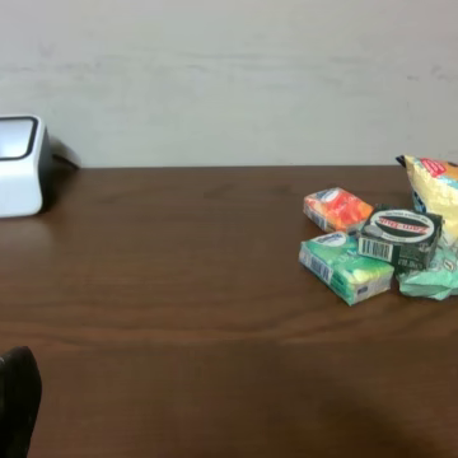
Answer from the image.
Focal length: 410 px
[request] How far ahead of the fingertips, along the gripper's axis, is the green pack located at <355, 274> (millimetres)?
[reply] I'd say 237mm.
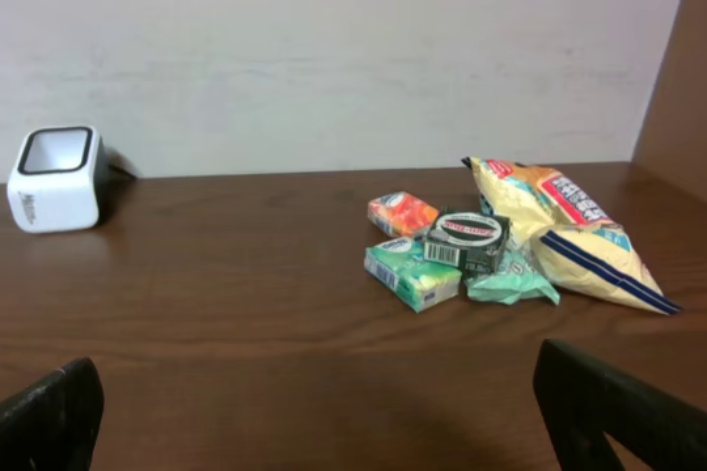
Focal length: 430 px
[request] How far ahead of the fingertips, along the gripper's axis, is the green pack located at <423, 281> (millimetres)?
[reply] I'd say 237mm.
